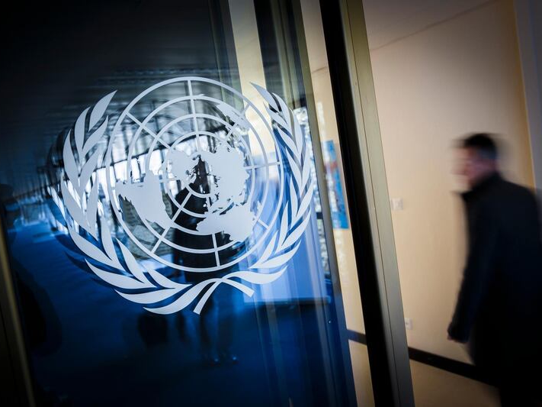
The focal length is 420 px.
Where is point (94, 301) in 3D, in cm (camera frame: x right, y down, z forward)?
(-37, 20, 89)

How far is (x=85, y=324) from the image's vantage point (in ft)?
2.90

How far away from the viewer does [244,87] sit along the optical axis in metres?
1.09

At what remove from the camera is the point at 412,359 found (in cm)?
255

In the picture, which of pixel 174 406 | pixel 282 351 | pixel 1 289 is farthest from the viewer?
pixel 282 351

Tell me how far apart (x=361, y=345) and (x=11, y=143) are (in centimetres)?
110

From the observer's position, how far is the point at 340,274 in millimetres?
1304

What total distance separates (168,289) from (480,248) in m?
1.50

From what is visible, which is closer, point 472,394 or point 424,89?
point 472,394

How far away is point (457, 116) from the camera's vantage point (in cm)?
251

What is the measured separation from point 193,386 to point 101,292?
325mm

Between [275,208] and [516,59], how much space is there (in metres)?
1.91

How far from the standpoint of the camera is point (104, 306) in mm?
896

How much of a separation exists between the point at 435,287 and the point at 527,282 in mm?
787

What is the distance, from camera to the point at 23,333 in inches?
33.3

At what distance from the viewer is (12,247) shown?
0.83 m

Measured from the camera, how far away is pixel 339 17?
1280 millimetres

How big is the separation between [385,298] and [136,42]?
1025 mm

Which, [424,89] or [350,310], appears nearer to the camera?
[350,310]

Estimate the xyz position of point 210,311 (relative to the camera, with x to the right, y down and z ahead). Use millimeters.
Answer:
(-147, 262, 1019)

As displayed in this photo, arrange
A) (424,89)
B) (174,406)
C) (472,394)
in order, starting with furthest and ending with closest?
1. (424,89)
2. (472,394)
3. (174,406)

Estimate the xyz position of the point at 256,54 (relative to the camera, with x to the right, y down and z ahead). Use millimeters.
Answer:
(-39, -399, 1126)

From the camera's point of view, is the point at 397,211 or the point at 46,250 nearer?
the point at 46,250
